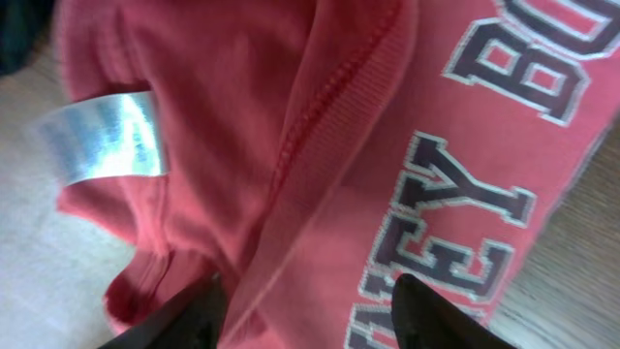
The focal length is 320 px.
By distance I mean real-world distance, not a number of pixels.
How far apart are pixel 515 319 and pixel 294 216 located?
0.13 metres

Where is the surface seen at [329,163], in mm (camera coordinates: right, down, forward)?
(7, -3, 98)

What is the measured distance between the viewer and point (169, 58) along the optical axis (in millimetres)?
98

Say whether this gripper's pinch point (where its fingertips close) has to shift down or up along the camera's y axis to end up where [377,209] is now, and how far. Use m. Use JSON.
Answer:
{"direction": "up", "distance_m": 0.023}

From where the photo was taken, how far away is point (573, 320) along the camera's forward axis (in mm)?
144

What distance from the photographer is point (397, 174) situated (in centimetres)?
9.7

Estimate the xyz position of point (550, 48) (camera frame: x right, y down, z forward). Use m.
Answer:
(0.075, -0.038, 0.095)

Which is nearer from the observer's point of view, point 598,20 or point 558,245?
point 598,20

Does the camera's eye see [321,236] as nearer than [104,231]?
Yes

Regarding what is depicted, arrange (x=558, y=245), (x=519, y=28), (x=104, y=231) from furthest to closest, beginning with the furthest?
(x=104, y=231)
(x=558, y=245)
(x=519, y=28)

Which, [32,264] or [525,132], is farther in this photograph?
[32,264]

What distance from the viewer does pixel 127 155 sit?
108 millimetres

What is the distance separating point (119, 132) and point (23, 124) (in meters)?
0.16

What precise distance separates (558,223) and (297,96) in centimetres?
12.9

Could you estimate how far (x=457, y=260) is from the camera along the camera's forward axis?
105 millimetres

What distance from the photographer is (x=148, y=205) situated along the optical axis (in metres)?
0.13

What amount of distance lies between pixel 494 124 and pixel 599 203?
8.0 centimetres

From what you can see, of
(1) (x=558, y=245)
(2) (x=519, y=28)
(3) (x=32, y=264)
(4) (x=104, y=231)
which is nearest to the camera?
(2) (x=519, y=28)

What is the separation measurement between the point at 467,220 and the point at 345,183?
0.04 metres

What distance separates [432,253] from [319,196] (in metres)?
0.04

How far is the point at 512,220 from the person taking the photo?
0.10 m

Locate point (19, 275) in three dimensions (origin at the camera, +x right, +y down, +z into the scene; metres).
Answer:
(-0.219, 0.078, 0.237)

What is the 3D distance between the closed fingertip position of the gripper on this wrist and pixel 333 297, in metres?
0.02

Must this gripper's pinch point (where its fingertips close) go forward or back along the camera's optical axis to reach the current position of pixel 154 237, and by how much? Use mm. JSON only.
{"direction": "forward", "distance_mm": 44}

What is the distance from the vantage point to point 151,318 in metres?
0.06

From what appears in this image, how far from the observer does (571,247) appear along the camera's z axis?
0.14m

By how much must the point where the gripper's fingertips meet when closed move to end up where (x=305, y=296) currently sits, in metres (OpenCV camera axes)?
(0.000, 0.009, 0.018)
